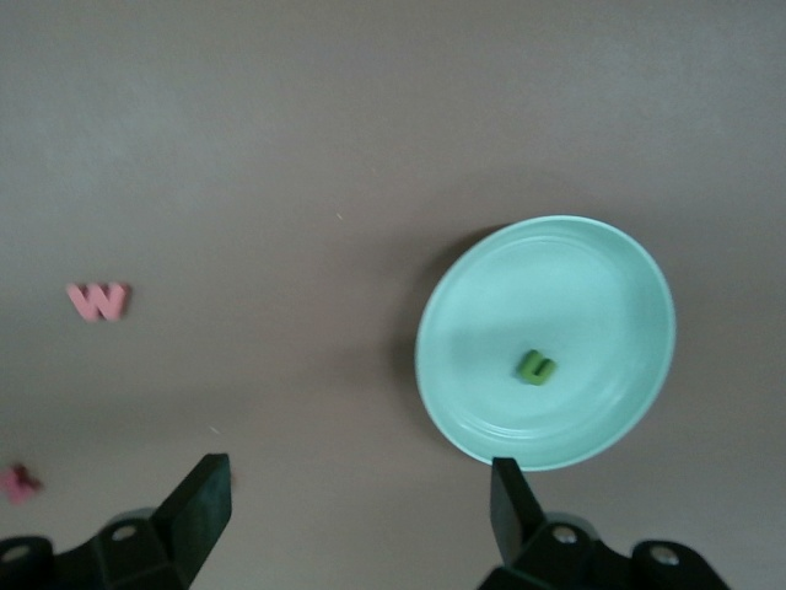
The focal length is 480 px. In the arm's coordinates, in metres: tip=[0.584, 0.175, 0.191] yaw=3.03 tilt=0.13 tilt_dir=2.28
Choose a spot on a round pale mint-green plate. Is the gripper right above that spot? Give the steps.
Round pale mint-green plate: pixel (590, 263)
Spot straight below the gripper: (353, 323)
Error right in the picture ≈ 0.177 m
Error up in the picture ≈ 0.042 m
Picture right, in the arm's axes = (cos(yaw), sin(yaw)) = (cos(3.03), sin(3.03)) = (-0.994, 0.111)
Picture up, in the arm's axes = (-sin(yaw), cos(yaw)) = (-0.111, -0.994)
Move = error right × picture right + error up × picture up = 0.177 × (-0.994, 0.111) + 0.042 × (-0.111, -0.994) = (-0.181, -0.022) m
Goal = tip + move = (0.584, 0.175) + (-0.181, -0.022) = (0.403, 0.153) m
Length of the move = √((-0.181)² + (-0.022)²) = 0.182 m
Lined up (within 0.02 m)? 0.182 ≥ 0.02, so no
